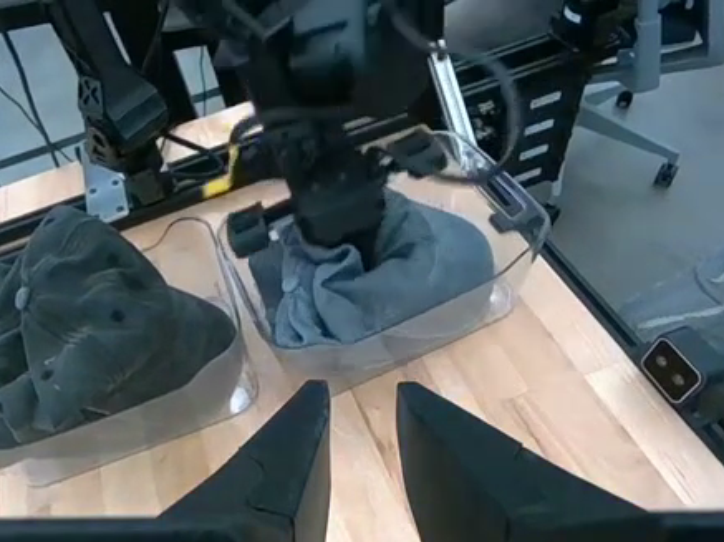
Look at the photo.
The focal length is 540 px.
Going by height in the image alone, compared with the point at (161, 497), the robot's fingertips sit higher.
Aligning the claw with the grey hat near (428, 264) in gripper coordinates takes 3 inches right and 2 inches down.
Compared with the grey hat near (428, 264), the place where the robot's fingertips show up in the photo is lower.
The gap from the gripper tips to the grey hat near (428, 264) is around 13 inches.
